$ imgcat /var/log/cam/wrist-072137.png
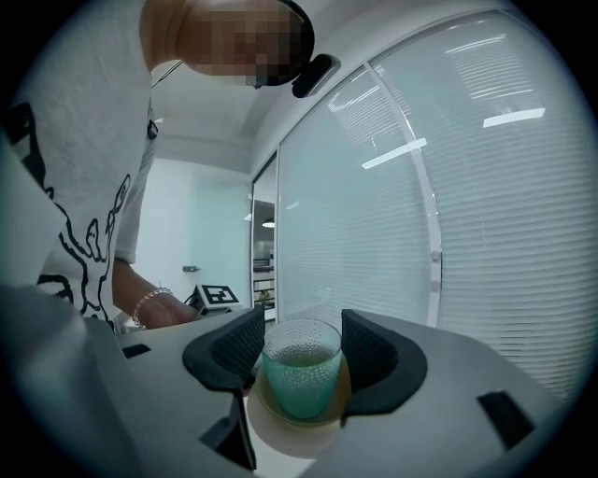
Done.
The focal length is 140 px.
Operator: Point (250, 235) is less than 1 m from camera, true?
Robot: Nope
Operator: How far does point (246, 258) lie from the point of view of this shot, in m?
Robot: 1.84 m
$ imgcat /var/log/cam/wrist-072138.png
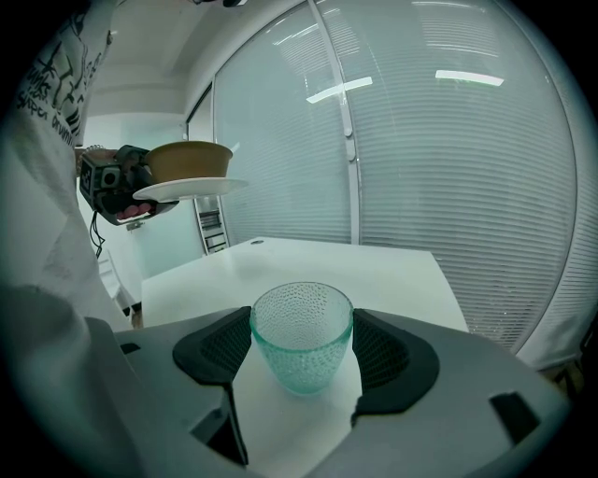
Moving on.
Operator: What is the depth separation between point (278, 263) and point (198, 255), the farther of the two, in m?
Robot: 1.24 m
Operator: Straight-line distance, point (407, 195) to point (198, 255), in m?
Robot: 2.16 m
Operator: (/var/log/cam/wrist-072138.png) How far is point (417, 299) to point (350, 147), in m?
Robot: 0.51 m
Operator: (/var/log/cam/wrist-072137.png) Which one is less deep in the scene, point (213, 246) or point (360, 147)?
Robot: Point (360, 147)
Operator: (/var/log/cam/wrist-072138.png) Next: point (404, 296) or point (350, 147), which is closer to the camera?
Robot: Point (404, 296)
